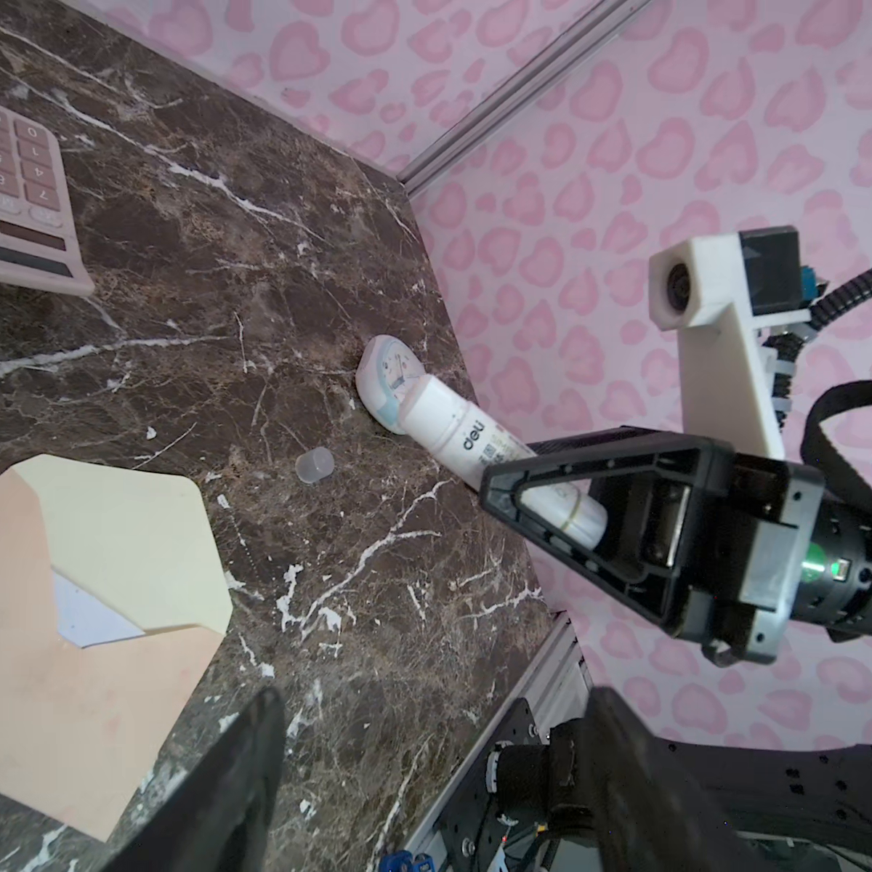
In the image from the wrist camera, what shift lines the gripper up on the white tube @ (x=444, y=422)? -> Right: 0.2 inches / up: 0.4 inches.
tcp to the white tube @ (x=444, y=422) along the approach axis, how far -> 4.1 inches.
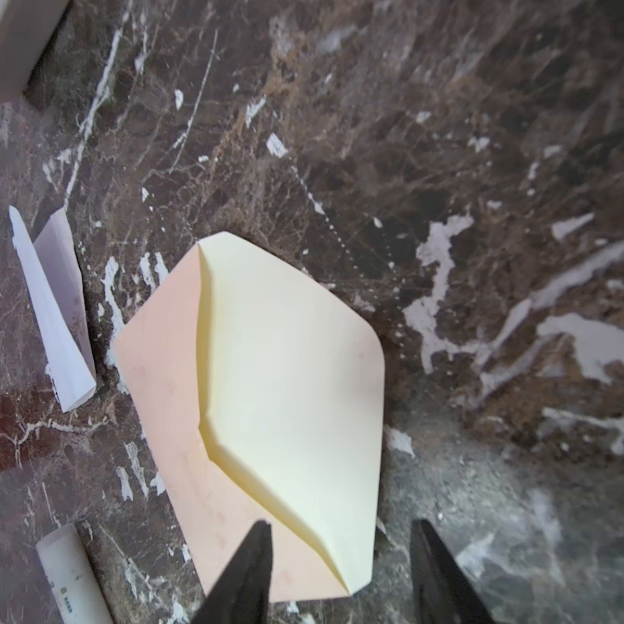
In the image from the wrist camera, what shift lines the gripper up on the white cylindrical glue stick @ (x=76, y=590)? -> Left: 7.7 inches / down: 8.1 inches.
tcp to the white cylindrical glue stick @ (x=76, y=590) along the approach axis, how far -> 3.5 inches.
